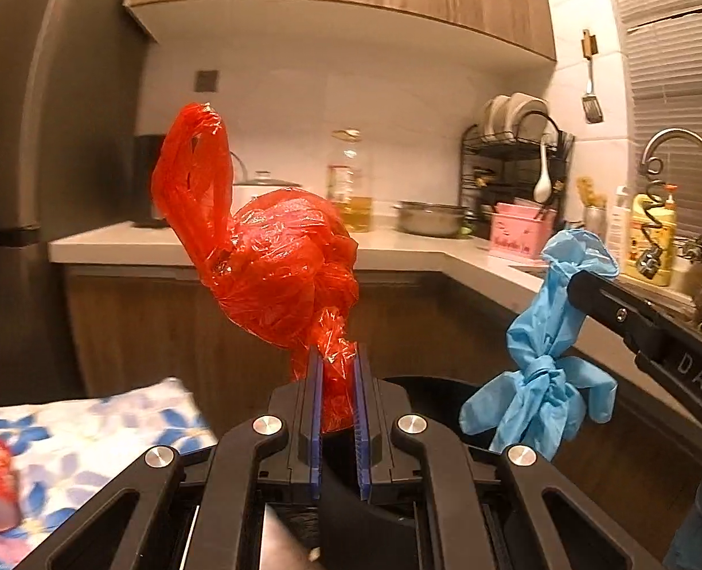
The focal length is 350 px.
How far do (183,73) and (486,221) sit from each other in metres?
1.295

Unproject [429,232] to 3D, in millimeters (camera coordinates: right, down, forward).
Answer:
(267, -175, 1169)

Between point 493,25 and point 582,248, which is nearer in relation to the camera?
point 582,248

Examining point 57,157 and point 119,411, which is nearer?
point 119,411

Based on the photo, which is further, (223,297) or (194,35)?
(194,35)

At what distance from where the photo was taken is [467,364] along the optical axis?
745mm

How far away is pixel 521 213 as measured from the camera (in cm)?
78.0

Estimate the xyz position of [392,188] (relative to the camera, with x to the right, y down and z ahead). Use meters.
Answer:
(0.161, -0.376, 1.341)

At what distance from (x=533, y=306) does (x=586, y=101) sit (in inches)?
45.79

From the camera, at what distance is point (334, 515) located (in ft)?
0.799

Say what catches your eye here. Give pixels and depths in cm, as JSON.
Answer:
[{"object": "red bag", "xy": [278, 275], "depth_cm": 12.5}]

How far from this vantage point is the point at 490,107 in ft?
3.576

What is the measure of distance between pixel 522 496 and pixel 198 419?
43.4 centimetres

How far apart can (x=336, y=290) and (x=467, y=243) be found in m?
1.019

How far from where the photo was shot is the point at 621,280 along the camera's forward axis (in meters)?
0.734

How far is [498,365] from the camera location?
63.1 cm

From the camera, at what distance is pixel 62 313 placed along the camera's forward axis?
69.0 cm

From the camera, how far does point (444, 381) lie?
15.71 inches
